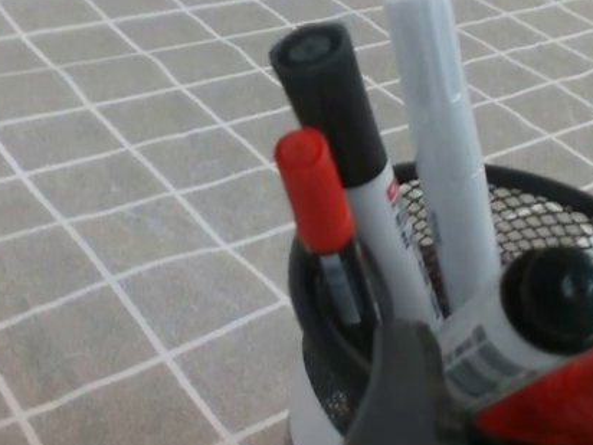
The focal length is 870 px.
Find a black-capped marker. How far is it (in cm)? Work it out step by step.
Position in the image: (556, 298)
Edge pixels: (499, 281), (551, 369)
Apparent span = √((551 − 499)² + (369 − 281)²) = 102 px
Physical span ≈ 1.4 cm
Distance = focal length × physical span / apparent span = 870 × 1.4 / 102 = 11.9 cm
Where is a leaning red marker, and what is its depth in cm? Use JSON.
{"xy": [570, 398], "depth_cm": 13.0}
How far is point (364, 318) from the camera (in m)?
0.181
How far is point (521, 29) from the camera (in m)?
0.539
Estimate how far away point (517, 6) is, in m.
0.569
